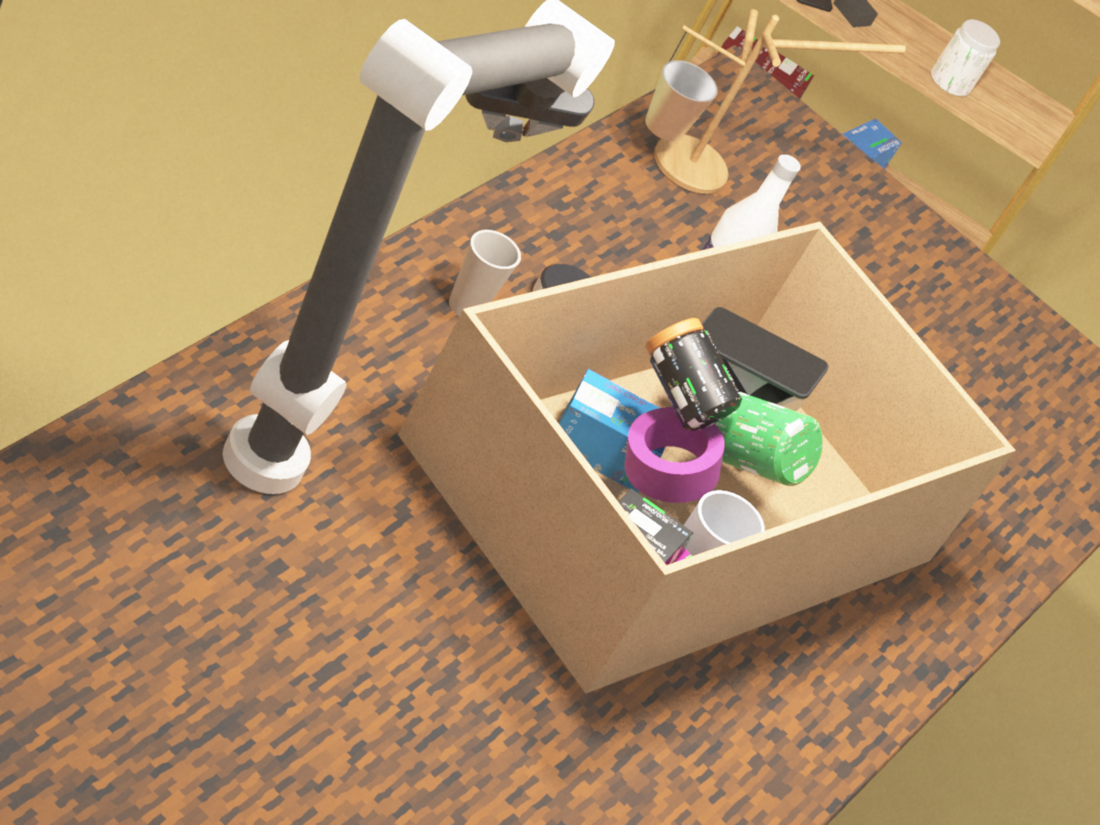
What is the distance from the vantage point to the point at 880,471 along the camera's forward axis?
3.28 m

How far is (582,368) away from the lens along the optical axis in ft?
10.42

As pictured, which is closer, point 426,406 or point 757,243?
point 426,406

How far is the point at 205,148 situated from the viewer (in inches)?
171.33

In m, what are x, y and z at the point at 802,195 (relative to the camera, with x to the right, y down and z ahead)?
(0.365, -0.314, 3.691)

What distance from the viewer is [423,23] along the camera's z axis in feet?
15.86

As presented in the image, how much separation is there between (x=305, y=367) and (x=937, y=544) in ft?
3.00

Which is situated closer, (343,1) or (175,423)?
(175,423)

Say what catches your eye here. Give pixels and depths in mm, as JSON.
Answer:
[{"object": "box", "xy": [604, 424], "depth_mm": 3078}, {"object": "jar", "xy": [771, 441], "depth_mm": 3000}]

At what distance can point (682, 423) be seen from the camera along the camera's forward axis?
2998mm

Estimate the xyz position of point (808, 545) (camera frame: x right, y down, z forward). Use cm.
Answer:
(29.8, 15.4, 293.8)

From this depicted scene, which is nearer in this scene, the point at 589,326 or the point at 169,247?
the point at 589,326

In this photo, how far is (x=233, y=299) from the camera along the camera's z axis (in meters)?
4.13

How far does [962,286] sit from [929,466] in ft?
1.82

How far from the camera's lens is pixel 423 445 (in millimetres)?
3007

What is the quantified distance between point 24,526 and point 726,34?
2.80 m

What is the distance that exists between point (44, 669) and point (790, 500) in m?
1.04

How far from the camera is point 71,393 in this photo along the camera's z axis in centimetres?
385.5
